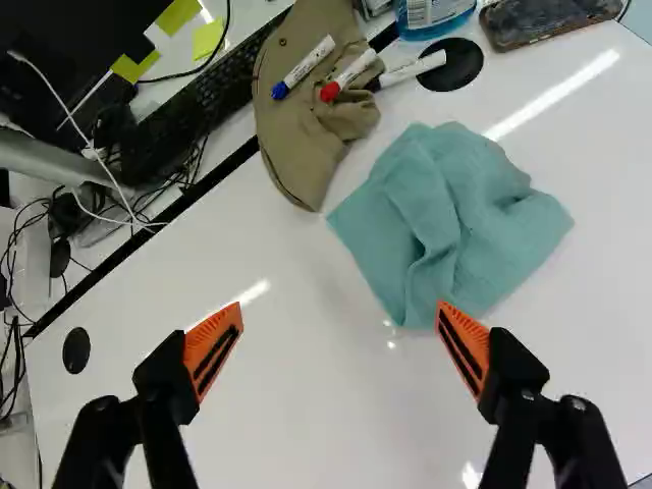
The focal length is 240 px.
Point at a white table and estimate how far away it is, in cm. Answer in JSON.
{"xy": [315, 417], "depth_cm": 31.4}
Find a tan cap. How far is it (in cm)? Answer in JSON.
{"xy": [301, 131], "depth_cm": 37.1}
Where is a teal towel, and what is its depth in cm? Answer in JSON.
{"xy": [452, 219], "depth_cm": 26.5}
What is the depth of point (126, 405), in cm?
10.5
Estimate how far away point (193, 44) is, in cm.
51.8
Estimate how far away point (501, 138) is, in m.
0.305
